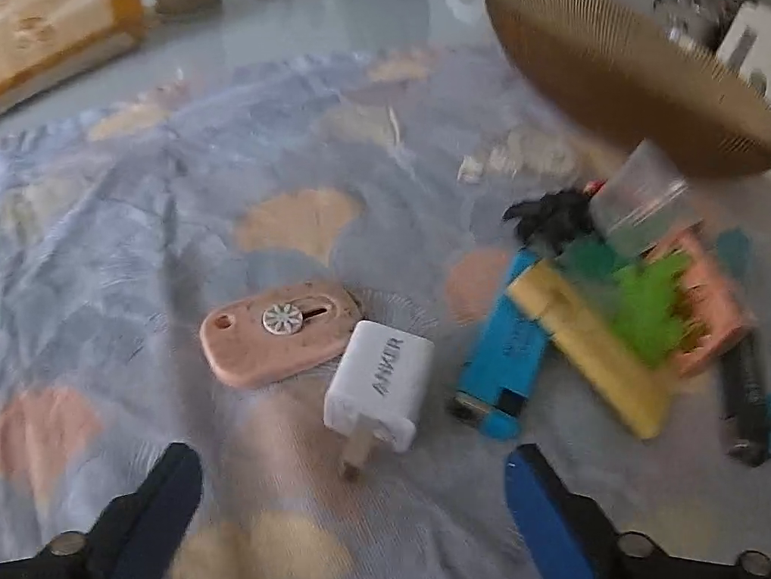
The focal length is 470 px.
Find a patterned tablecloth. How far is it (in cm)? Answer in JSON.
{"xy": [67, 244], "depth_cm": 18.2}
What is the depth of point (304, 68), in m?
0.29
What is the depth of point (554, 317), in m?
0.15
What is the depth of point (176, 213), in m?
0.20
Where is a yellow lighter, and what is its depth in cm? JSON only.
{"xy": [590, 354], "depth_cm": 14.8}
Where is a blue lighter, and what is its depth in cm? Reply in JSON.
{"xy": [503, 369], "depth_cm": 14.8}
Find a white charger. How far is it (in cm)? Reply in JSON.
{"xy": [382, 384], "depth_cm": 12.7}
